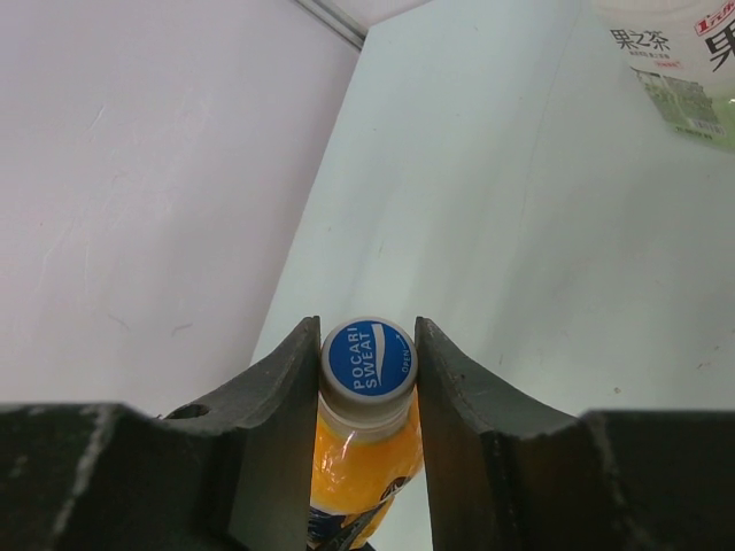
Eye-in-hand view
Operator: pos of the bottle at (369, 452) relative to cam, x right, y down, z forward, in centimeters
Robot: (-0.1, 5.9, 15.2)
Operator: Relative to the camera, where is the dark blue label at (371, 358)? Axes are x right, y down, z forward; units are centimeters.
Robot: (0.0, 2.4, 13.6)
